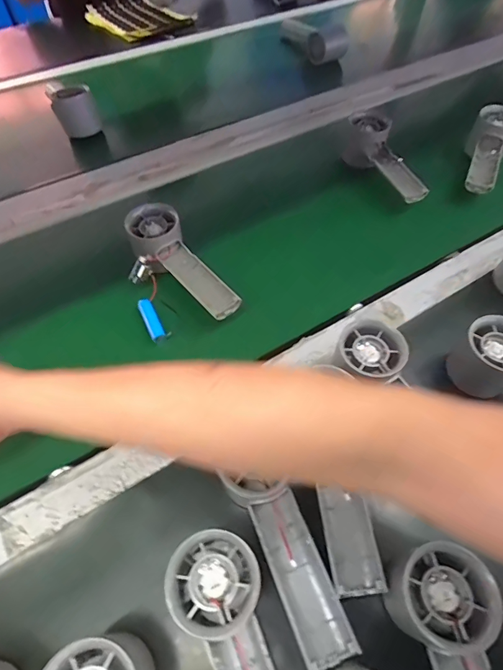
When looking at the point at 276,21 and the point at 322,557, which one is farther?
the point at 276,21

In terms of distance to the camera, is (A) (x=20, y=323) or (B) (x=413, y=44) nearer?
(A) (x=20, y=323)

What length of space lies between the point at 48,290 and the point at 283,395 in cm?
39.1

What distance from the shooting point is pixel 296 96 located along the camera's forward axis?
0.88 m

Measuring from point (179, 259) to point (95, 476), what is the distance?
22.8cm

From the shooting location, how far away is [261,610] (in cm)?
28.7

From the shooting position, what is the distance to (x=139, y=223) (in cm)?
43.3

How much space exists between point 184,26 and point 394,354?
2.835ft

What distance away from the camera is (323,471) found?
210mm

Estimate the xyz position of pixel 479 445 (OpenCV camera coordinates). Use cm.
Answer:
(10.5, 5.1, 18.3)

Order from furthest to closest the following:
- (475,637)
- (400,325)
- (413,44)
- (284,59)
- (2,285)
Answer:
(413,44) → (284,59) → (2,285) → (400,325) → (475,637)

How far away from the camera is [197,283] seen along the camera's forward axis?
0.41 meters

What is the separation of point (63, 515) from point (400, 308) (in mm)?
367

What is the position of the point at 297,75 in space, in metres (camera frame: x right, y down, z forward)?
(0.096, -0.539, 0.830)

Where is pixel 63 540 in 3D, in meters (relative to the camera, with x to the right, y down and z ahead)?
(-0.144, 0.157, 0.306)

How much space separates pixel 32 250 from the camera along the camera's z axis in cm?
48.3

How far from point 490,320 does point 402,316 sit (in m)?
0.09

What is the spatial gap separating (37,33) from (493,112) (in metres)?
1.02

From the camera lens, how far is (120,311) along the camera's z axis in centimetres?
49.4

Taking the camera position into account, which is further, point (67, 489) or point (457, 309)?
point (457, 309)

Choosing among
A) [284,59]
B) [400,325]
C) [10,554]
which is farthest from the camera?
[284,59]

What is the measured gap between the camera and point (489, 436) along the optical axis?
184mm

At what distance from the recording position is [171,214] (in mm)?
437
